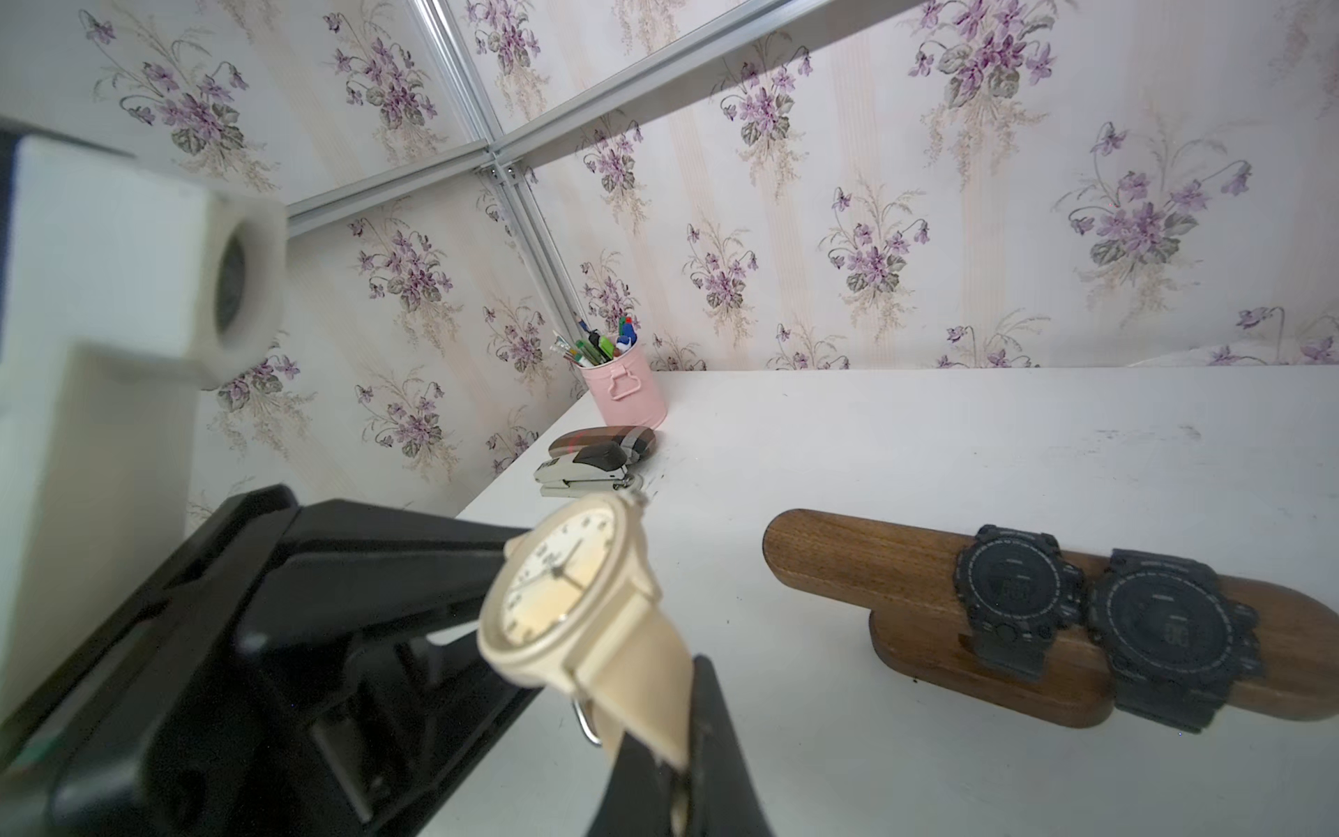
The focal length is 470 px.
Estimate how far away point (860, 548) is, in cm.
29.3
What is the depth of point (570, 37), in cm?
60.7
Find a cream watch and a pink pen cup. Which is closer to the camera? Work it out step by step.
Cream watch: pixel (579, 632), depth ~ 7.4 cm
Pink pen cup: pixel (621, 381), depth ~ 61.7 cm
Compare the depths: 7.4 < 61.7
Closer: cream watch
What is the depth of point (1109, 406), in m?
0.426
